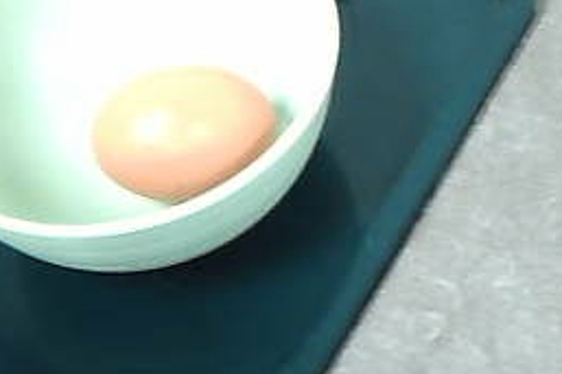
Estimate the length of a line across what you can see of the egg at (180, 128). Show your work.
Actual size ≈ 5.4 cm
Endpoints: (106, 173), (254, 84)
Size in the image = sqrt((254 - 106)^2 + (173 - 84)^2) = 173 px
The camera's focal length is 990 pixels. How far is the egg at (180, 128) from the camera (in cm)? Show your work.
Depth = focal length * actual size / size in the image = 990 * 5.4 / 173 = 30.9 cm
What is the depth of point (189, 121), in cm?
30.0
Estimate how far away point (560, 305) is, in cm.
30.6
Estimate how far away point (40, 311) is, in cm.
32.0
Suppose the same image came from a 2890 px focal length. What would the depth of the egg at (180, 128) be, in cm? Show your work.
Depth = focal length * actual size / size in the image = 2890 * 5.4 / 173 = 90.2 cm
